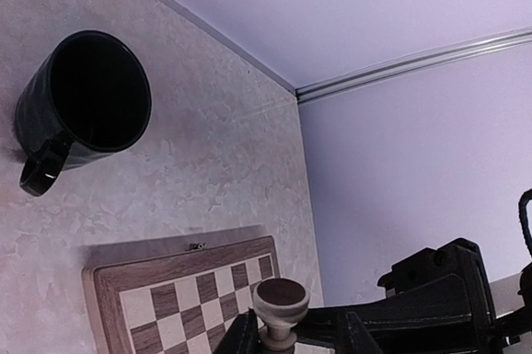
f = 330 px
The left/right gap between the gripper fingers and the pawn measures 0.5 cm left.
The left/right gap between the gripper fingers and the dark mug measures 18.3 cm left.
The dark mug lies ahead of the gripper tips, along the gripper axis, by 17.8 cm.
